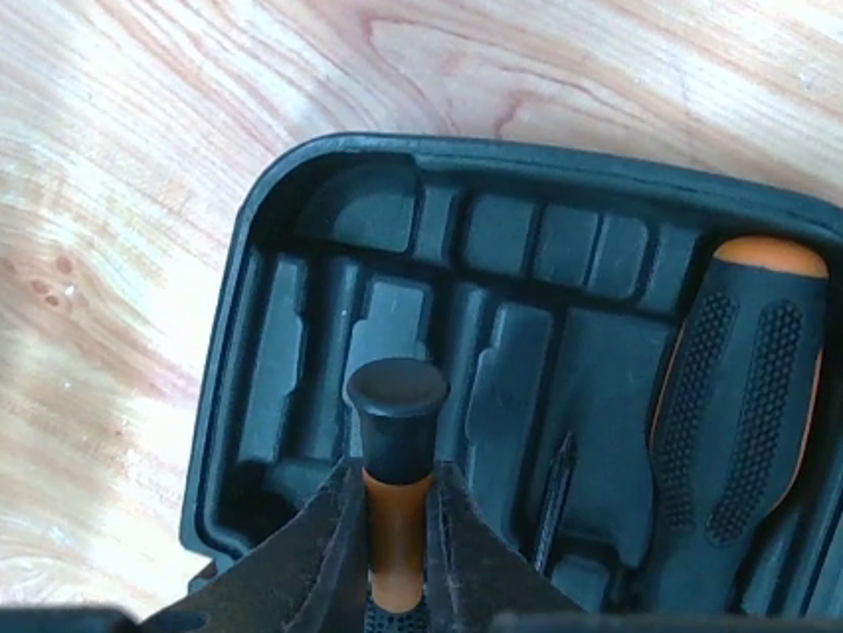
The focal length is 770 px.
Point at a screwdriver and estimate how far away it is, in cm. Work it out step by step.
Position in the image: (741, 388)
Endpoints: (658, 409), (803, 448)
Apparent size = sqrt((803 - 658)^2 + (448 - 409)^2) = 150 px
True size: about 3.0 cm
Depth = focal length * true size / apparent size = 770 * 3.0 / 150 = 15.4 cm
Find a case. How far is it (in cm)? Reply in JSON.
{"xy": [539, 270], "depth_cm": 17.8}
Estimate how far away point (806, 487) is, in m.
0.163
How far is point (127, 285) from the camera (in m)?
0.216
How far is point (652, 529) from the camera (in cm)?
17.4
